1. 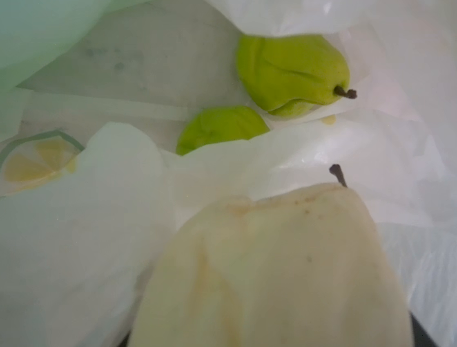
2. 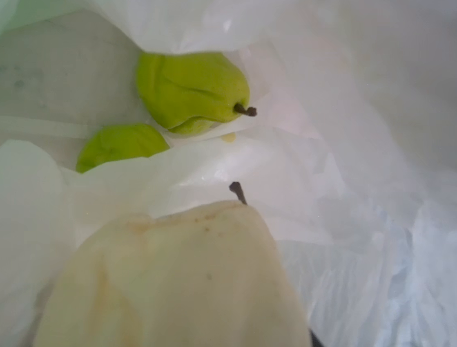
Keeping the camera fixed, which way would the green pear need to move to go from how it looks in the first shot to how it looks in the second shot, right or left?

left

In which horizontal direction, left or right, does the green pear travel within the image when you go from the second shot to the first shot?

right

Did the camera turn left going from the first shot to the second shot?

no

